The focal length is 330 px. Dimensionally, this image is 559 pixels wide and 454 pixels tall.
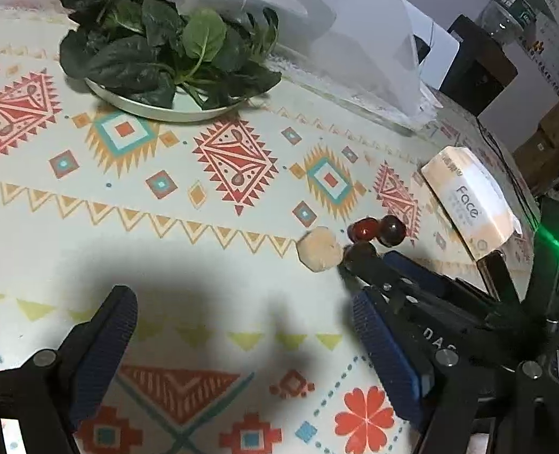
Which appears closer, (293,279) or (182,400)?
(182,400)

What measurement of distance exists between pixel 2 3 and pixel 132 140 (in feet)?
0.895

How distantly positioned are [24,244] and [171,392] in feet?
0.386

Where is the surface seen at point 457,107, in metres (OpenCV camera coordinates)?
(0.463, -0.291, 0.710)

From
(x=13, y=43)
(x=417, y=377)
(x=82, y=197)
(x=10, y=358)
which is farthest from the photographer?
(x=13, y=43)

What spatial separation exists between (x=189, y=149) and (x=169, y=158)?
2.0 cm

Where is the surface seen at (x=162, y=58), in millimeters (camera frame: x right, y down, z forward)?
(-85, -125, 209)

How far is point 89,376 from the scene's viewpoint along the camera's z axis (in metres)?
0.070

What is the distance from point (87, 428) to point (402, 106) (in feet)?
1.495

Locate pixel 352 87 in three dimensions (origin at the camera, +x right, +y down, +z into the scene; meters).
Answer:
(0.095, -0.172, 0.379)

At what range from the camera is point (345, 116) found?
1.232 feet

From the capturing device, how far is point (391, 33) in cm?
35.5

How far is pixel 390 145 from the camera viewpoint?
394mm

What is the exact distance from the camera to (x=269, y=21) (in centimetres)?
27.2

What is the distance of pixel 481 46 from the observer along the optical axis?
1.115 metres

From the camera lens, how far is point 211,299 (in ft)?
0.620

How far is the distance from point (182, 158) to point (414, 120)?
316mm

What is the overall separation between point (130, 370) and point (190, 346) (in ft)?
0.119

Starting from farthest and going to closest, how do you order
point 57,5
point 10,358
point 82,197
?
point 57,5
point 82,197
point 10,358

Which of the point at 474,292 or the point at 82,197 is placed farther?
the point at 474,292

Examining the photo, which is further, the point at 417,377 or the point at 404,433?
the point at 404,433

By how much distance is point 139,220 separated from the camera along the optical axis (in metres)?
0.191

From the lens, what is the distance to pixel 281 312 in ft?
0.679
